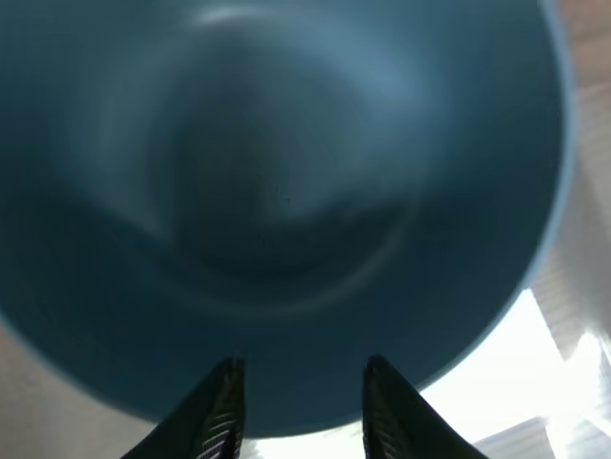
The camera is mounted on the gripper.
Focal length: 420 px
how far is the blue bowl near (249,179) off the gripper centerline, left or right?
Left: 1.7 cm.
Robot, how far forward along the approach axis is the blue bowl near (249,179) from your fingertips?
a: 20.9 cm
b: 31.6 cm
c: 9.2 cm
d: 13.9 cm
c
